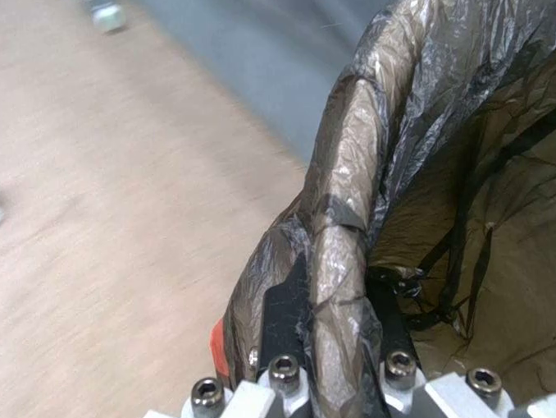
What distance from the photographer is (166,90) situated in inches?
30.28

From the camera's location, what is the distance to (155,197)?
622mm

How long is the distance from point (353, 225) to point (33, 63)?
857mm

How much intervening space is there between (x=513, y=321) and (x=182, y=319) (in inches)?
15.48

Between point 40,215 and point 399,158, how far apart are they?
607mm

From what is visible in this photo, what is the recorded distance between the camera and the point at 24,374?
47.3 centimetres

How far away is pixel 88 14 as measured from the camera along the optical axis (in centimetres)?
87.9

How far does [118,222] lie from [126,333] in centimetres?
14.8

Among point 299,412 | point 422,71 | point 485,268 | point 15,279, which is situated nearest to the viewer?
point 299,412

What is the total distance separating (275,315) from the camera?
11.9cm

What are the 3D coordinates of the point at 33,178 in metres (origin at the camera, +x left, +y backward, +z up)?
(0.381, -0.634, 0.035)

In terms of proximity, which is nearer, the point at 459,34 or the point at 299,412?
the point at 299,412

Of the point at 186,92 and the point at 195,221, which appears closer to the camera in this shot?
the point at 195,221

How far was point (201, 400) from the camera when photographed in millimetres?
94

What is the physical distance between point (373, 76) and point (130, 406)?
0.43 m

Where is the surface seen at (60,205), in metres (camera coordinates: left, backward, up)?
(0.326, -0.609, 0.003)

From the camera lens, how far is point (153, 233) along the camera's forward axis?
589mm

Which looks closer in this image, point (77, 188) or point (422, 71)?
point (422, 71)

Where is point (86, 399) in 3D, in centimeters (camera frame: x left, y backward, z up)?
(22.1, -45.8, -16.5)

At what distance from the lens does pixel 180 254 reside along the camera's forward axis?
0.57 metres

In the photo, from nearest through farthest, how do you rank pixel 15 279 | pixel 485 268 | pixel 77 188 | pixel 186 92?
pixel 485 268
pixel 15 279
pixel 77 188
pixel 186 92

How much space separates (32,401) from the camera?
0.46 m

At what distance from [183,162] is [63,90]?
10.63 inches
